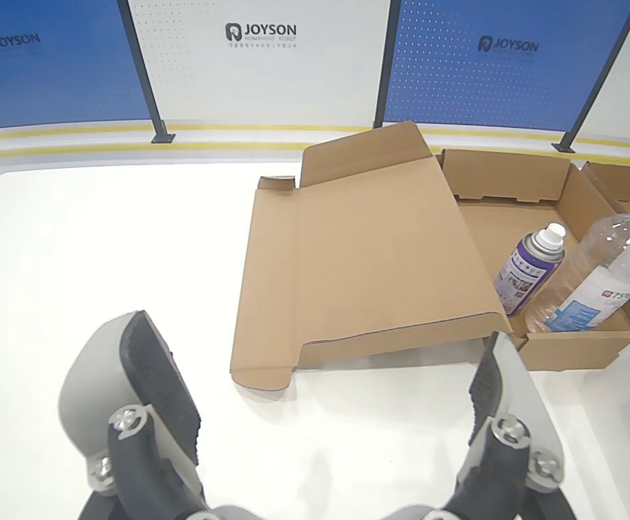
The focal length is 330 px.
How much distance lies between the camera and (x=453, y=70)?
7.071 ft

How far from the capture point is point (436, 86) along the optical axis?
2221 mm

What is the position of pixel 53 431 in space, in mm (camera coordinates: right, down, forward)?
(-239, 152, 272)

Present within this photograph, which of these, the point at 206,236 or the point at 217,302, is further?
the point at 206,236

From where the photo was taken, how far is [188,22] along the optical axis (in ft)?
6.432

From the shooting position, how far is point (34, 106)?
2.210 meters

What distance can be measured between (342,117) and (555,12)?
4.303 ft

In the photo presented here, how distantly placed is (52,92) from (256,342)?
2670 millimetres

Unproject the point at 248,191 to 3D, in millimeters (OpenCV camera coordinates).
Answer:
(-102, -104, 533)

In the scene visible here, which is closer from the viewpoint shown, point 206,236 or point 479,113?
point 206,236

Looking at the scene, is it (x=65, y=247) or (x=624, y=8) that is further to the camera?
(x=624, y=8)

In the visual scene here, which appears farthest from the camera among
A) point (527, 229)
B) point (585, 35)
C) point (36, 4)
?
point (585, 35)

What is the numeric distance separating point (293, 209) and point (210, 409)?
0.976 ft

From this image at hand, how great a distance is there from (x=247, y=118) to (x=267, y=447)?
237.9cm

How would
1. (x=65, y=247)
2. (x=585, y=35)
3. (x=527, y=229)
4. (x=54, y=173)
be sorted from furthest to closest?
(x=585, y=35)
(x=54, y=173)
(x=527, y=229)
(x=65, y=247)

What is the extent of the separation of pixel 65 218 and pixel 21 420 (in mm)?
300

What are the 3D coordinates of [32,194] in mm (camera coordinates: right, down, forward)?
(-438, -103, 518)

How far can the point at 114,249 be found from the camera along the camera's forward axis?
1.437 feet

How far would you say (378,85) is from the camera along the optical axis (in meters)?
2.215

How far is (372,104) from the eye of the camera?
2.292 m

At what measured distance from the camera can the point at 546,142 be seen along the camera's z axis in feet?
8.136

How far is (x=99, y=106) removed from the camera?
2239 mm

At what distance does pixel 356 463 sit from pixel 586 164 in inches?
22.01
